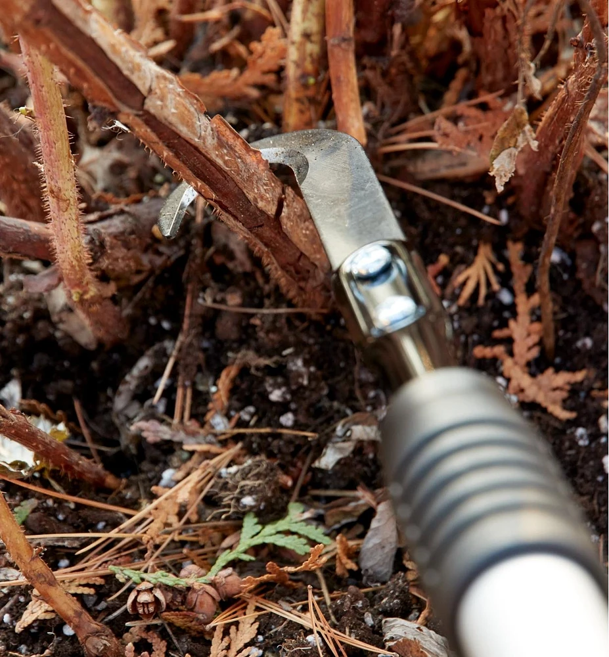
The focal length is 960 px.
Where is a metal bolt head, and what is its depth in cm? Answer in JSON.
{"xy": [395, 311], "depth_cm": 25.2}
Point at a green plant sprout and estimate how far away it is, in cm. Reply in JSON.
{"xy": [248, 539], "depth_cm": 33.4}
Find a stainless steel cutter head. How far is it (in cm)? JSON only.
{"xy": [320, 189], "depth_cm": 29.1}
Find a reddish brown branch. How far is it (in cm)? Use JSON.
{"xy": [67, 203], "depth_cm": 32.4}
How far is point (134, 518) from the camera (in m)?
0.346
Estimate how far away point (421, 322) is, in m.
0.252
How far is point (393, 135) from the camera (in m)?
0.402
